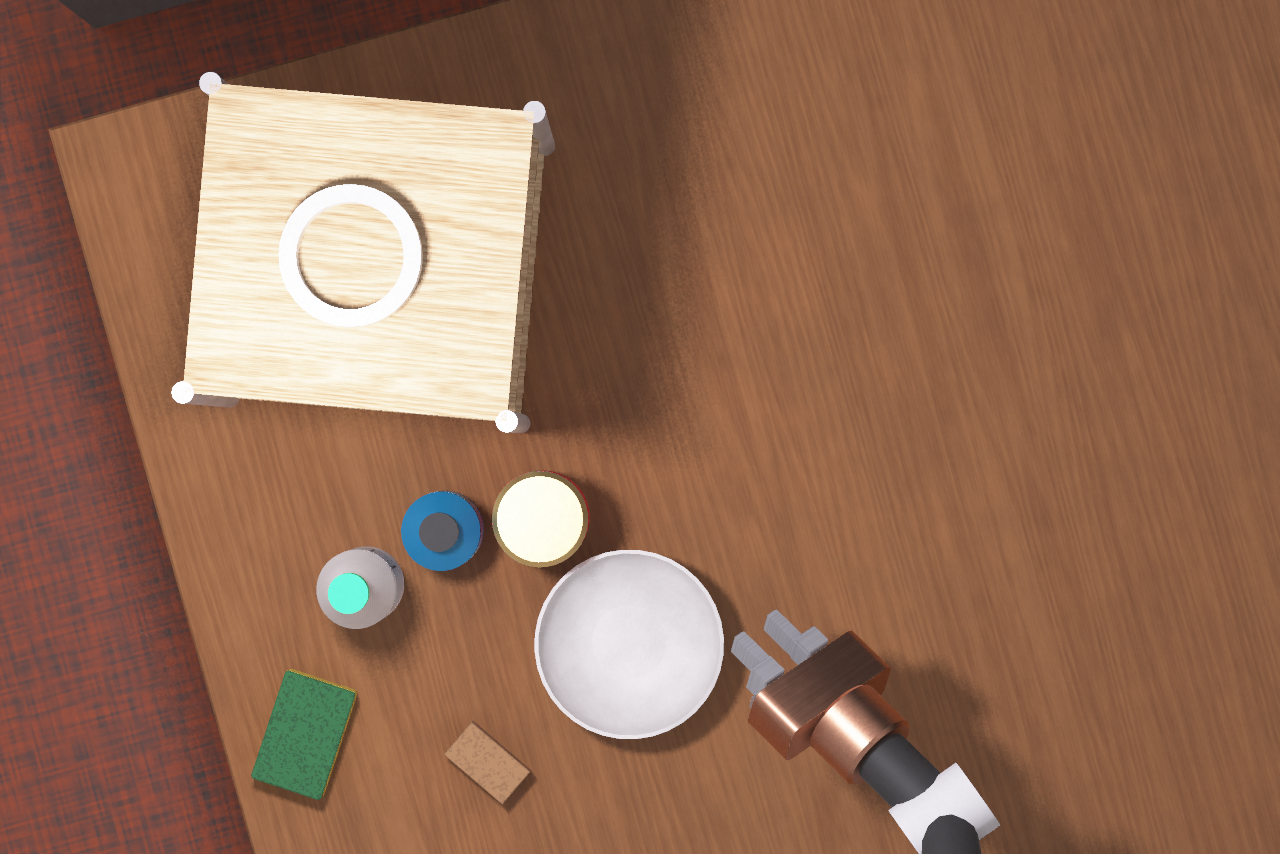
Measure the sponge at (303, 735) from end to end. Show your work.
Real size ≈ 9.1 cm
Endpoints: (286, 789), (322, 679)
Size in the image = √((322 - 286)² + (789 - 679)²) = 116 px
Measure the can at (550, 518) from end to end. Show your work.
Real size ≈ 7.4 cm
Endpoints: (492, 518), (589, 518)
Size in the image = 589 - 492 = 97 px
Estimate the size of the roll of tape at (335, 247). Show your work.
Real size ≈ 10.1 cm
Endpoints: (286, 223), (414, 287)
Size in the image = √((414 - 286)² + (287 - 223)²) = 143 px
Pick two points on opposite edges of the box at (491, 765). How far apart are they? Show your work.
Real size ≈ 6.0 cm
Endpoints: (458, 737), (516, 787)
Size in the image = √((516 - 458)² + (787 - 737)²) = 77 px
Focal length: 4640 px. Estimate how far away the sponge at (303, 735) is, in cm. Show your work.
Distance = focal length × real size / size in the image = 4640 × 9.1 / 116 = 364.0 cm
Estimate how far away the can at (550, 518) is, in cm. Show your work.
Distance = focal length × real size / size in the image = 4640 × 7.4 / 97 = 354.0 cm
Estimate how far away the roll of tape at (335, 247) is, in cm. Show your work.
Distance = focal length × real size / size in the image = 4640 × 10.1 / 143 = 327.7 cm
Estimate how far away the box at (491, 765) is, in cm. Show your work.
Distance = focal length × real size / size in the image = 4640 × 6.0 / 77 = 361.6 cm
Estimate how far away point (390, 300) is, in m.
3.271
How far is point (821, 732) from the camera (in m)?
3.487
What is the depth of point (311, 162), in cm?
329.6
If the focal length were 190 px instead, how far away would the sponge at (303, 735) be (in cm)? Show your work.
Distance = focal length × real size / size in the image = 190 × 9.1 / 116 = 14.9 cm
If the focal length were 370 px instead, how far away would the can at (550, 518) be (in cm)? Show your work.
Distance = focal length × real size / size in the image = 370 × 7.4 / 97 = 28.2 cm
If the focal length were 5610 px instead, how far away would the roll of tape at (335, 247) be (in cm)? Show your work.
Distance = focal length × real size / size in the image = 5610 × 10.1 / 143 = 396.2 cm
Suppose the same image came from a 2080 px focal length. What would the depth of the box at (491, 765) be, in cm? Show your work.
Distance = focal length × real size / size in the image = 2080 × 6.0 / 77 = 162.1 cm
